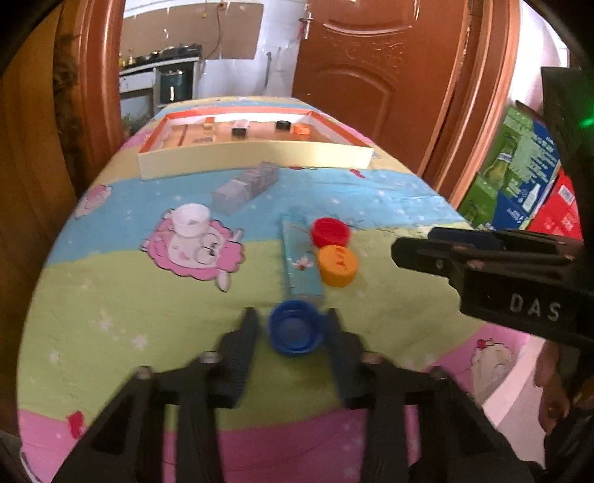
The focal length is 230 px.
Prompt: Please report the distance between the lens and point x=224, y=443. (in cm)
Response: Along the camera's viewing axis, point x=224, y=443 is 7.5 centimeters out.

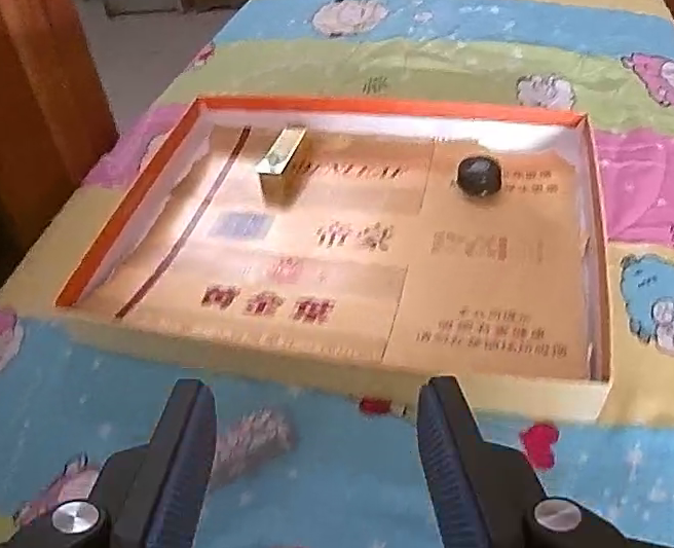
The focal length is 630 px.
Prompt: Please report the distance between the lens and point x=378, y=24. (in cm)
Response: Along the camera's viewing axis, point x=378, y=24 is 61.0 centimeters out.

